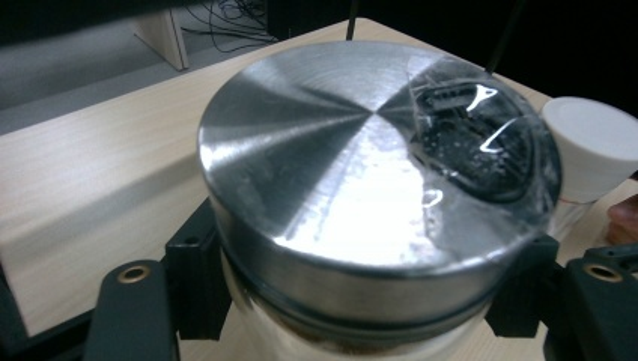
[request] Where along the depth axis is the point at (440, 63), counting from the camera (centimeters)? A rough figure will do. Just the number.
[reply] 8
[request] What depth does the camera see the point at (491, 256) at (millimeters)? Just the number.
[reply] 52
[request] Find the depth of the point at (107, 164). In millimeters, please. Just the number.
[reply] 334
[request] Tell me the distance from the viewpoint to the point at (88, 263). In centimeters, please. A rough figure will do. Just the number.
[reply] 26
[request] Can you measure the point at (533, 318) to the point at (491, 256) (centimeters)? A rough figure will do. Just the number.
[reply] 4
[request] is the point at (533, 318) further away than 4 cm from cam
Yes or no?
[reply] yes
